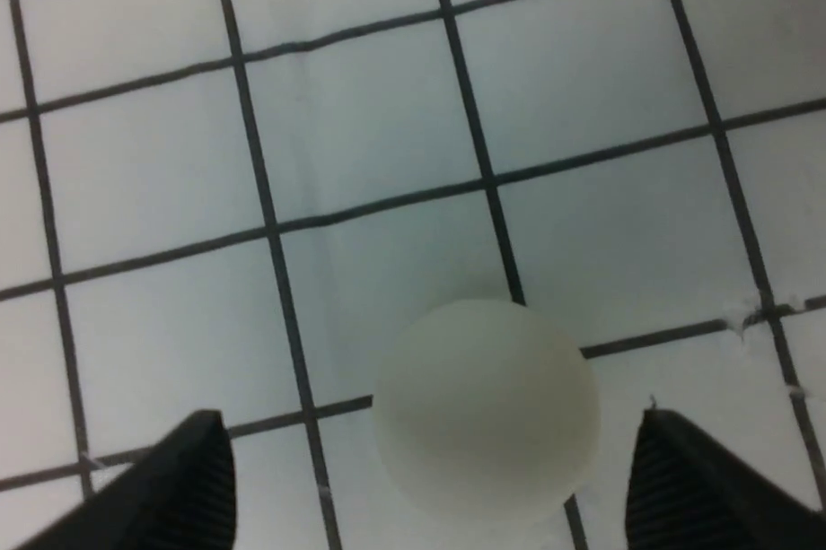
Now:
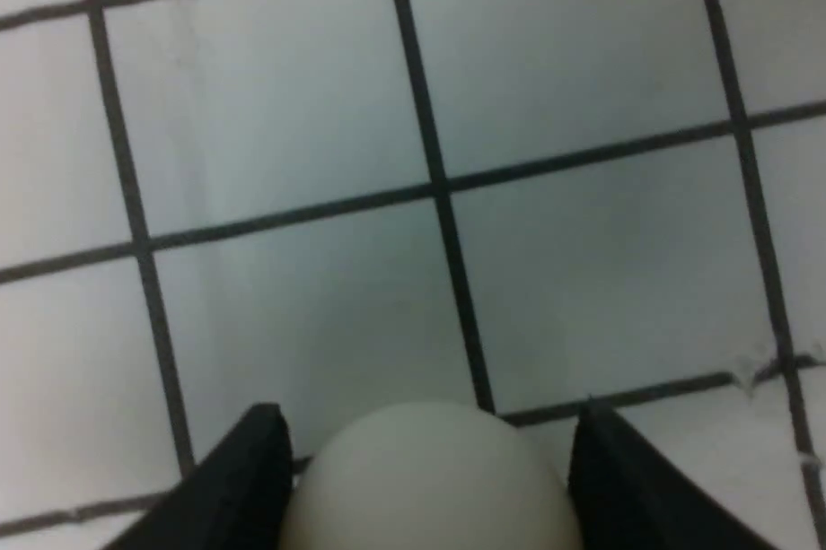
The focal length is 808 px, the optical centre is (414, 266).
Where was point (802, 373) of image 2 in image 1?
[783, 320]
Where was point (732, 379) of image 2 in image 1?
[726, 325]
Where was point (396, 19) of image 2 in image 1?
[454, 62]
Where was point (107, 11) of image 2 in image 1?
[247, 64]
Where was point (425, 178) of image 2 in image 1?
[477, 175]
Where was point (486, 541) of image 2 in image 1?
[529, 429]
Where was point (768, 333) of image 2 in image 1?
[752, 289]
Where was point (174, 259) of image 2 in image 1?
[295, 238]
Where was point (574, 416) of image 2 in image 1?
[598, 352]
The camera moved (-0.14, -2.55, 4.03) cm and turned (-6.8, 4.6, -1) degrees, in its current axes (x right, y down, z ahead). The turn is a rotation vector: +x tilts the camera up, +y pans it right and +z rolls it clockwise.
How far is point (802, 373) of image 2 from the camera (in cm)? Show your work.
In image 1: (783, 320)
Lens distortion: small
Without the rotation = (783, 320) rotated by (6.8, -4.6, 1) degrees = (707, 229)
Parallax in y = 229 - 373 = -144 px
Pixels from centre = 229 - 266 = -37 px
Depth = (focal length · move down - pixels from centre · move ahead) / parallax = (808 · (-2.55) - (-37) · 4.03) / (-144) = (-2060.4 - (-149.11)) / (-144) = -1911.29 / (-144) = 13.3 cm
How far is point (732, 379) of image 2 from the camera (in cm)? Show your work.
In image 1: (726, 325)
Lens distortion: small
Without the rotation = (726, 325) rotated by (6.8, -4.6, 1) degrees = (653, 233)
Parallax in y = 233 - 379 = -146 px
Pixels from centre = 233 - 266 = -33 px
Depth = (focal length · move down - pixels from centre · move ahead) / parallax = (808 · (-2.55) - (-33) · 4.03) / (-146) = (-2060.4 - (-132.99)) / (-146) = -1927.41 / (-146) = 13.2 cm
